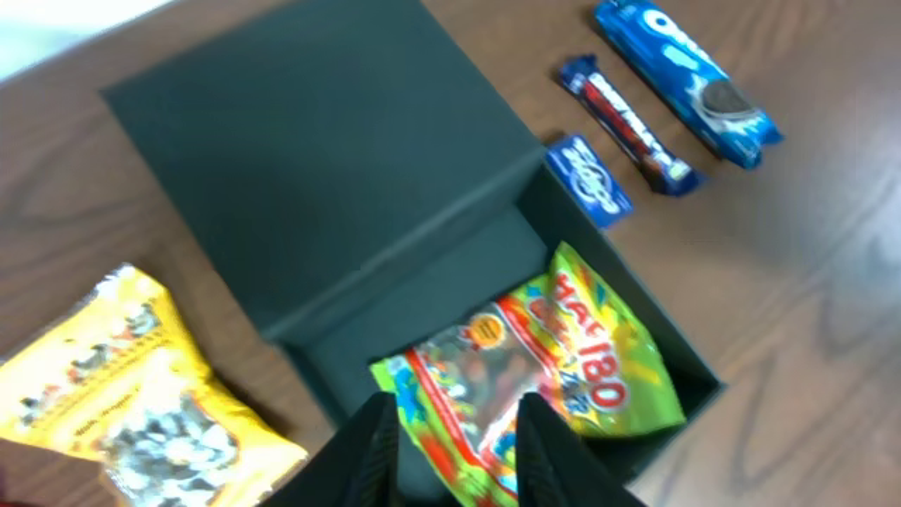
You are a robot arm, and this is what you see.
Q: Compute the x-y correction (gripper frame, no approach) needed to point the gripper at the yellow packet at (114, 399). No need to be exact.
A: Left 0.19 meters, down 0.11 meters.
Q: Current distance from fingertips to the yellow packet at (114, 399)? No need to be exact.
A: Approx. 0.25 meters.
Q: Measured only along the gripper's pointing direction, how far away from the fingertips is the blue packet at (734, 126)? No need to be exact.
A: Approx. 0.31 meters.
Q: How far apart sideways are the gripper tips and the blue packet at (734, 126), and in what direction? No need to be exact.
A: Right 0.23 meters.
